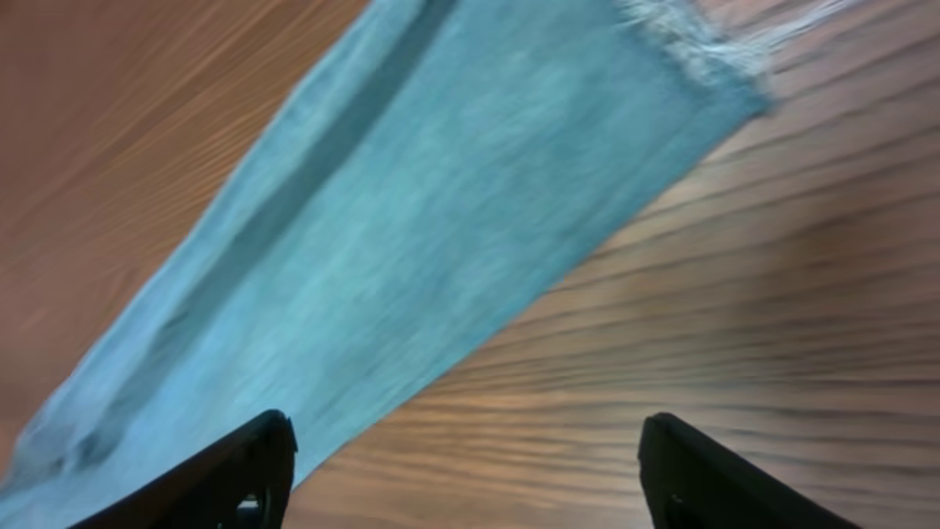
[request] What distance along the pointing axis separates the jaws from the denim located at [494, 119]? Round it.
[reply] 5 in
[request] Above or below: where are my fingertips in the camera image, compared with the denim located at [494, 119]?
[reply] below
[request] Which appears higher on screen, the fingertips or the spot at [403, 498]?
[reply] the fingertips
